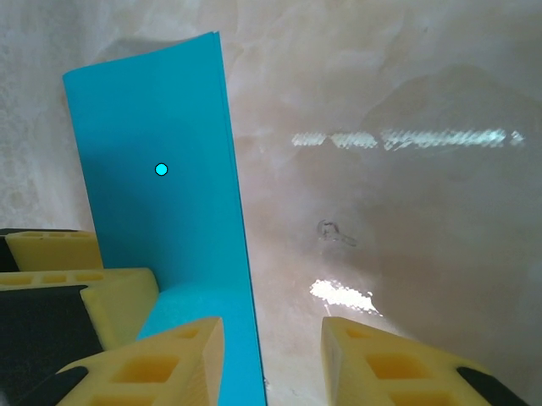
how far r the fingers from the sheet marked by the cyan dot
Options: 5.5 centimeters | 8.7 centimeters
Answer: 8.7 centimeters
